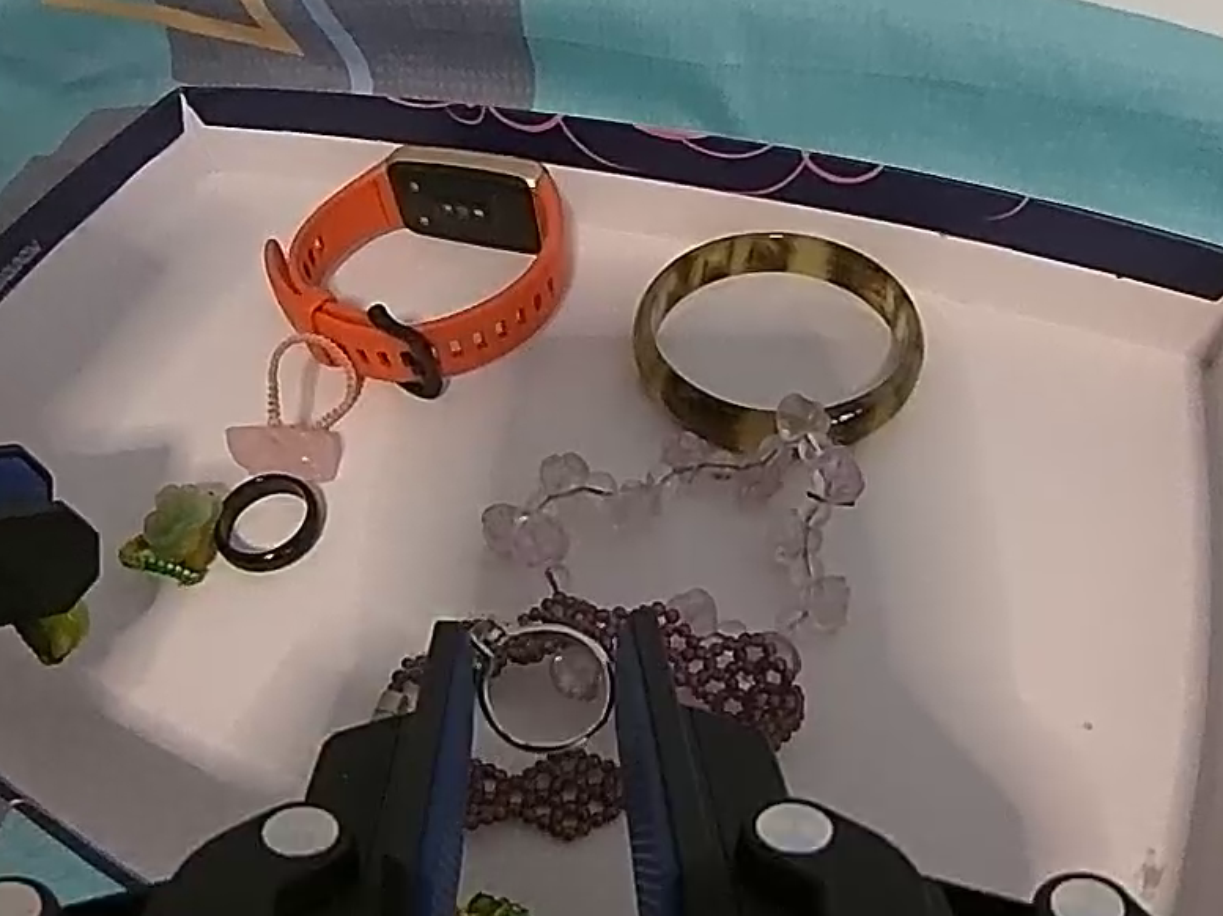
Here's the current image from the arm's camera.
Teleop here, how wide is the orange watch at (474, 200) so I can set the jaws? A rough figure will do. 6 centimetres
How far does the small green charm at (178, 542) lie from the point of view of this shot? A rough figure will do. 18 centimetres
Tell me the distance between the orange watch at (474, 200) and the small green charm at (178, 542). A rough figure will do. 11 centimetres
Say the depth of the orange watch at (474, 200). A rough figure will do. 23 centimetres
